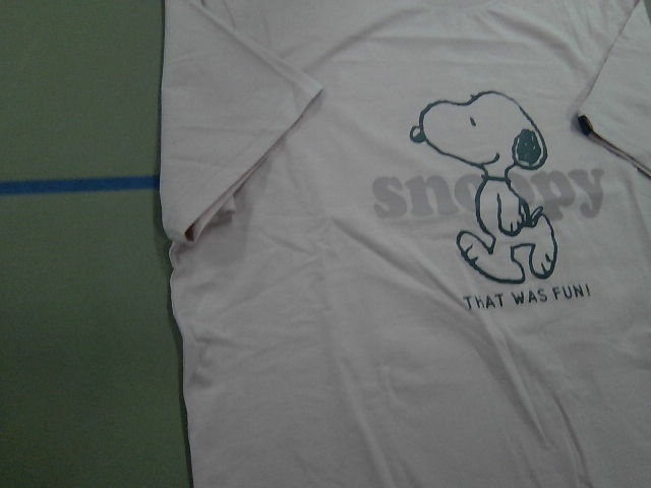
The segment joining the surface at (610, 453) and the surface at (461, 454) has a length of 116 millimeters.
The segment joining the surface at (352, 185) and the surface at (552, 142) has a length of 188 millimeters.
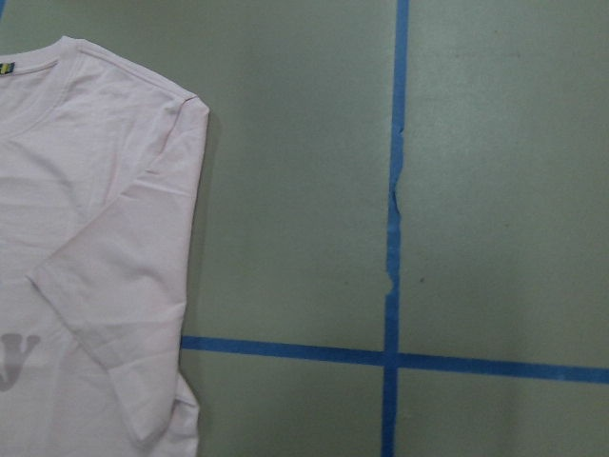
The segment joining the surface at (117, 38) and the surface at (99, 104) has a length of 69 millimeters.
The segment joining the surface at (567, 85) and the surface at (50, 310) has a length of 448 millimeters.
